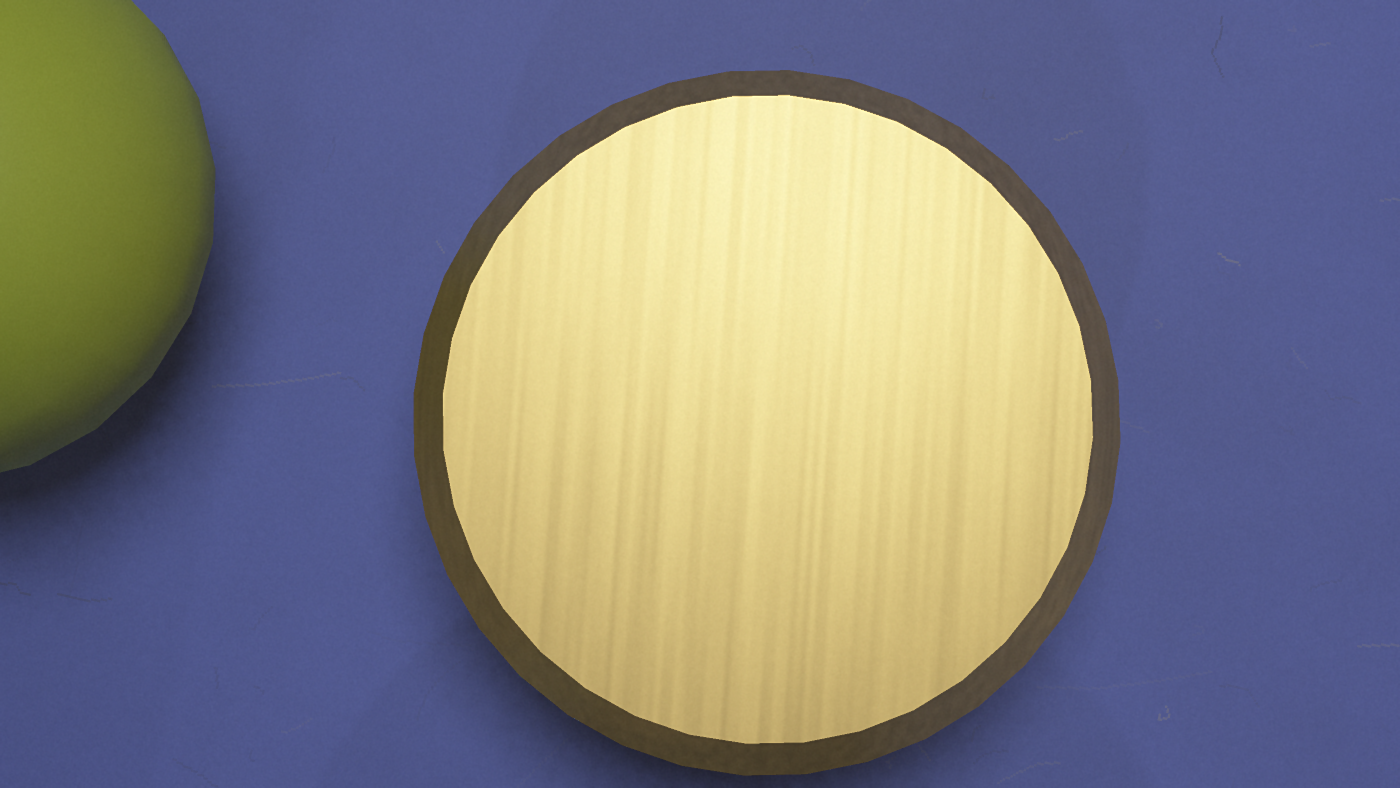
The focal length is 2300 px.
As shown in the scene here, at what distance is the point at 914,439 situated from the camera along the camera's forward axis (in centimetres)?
27.2

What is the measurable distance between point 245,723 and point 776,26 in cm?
11.7

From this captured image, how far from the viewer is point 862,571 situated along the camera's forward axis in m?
0.271

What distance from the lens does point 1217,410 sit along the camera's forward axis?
0.308 m

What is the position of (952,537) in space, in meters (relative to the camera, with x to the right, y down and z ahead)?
(0.030, 0.017, 0.271)

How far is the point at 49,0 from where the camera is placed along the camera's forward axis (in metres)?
0.259

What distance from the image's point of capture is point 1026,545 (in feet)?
0.890

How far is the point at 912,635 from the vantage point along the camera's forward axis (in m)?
0.270

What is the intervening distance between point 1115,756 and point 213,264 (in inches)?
5.38

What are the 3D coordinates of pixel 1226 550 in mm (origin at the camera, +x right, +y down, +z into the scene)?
(70, 21, 306)

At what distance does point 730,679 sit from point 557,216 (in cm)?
5.8

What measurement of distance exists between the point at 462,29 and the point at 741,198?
0.059m

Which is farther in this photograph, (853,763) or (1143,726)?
(1143,726)

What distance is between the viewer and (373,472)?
30.7 cm

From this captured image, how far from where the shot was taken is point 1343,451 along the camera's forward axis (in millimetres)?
307

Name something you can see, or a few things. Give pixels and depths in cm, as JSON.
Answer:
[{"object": "can", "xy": [766, 422], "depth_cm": 27.2}]
